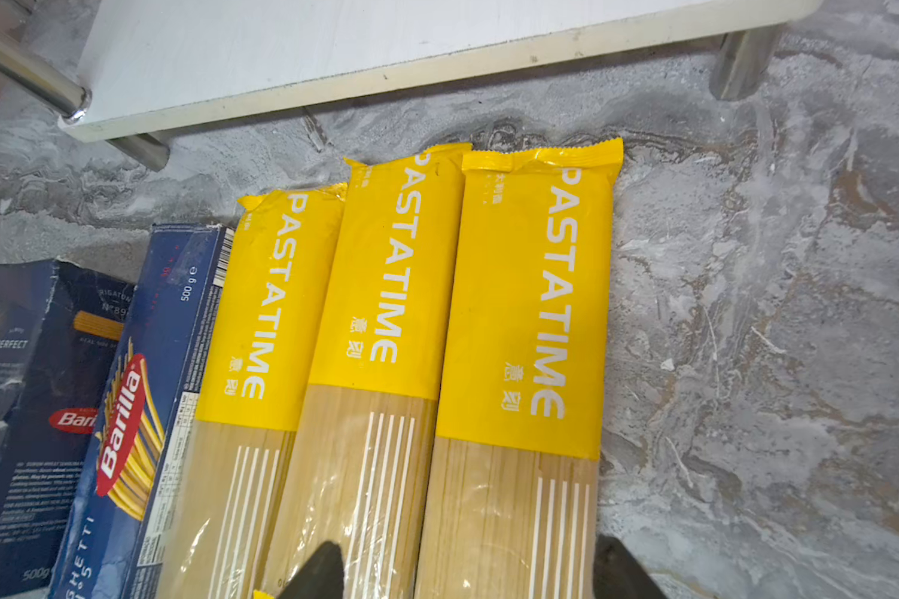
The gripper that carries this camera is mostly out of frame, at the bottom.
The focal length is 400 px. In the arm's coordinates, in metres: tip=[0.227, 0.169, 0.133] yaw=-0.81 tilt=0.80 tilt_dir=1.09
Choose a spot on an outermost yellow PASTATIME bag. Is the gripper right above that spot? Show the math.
Outermost yellow PASTATIME bag: pixel (521, 330)
Where the gripper would land: (540, 514)
Offset right in the image: about -0.006 m
Offset up in the image: about 0.084 m
Image right, in the arm's axes = (cos(yaw), sin(yaw)) = (cos(-0.81), sin(-0.81)) = (0.689, -0.724)
Image up, in the arm's axes = (-sin(yaw), cos(yaw)) = (0.724, 0.689)
Move = offset right * image right + offset up * image up = -0.006 * (0.689, -0.724) + 0.084 * (0.724, 0.689) = (0.057, 0.062) m
New position = tip + move = (0.227, 0.169) + (0.057, 0.062) = (0.284, 0.231) m
Length of the move = sqrt(0.057^2 + 0.062^2) = 0.084 m
Lined up (within 0.02 m)? 0.084 >= 0.02, so no
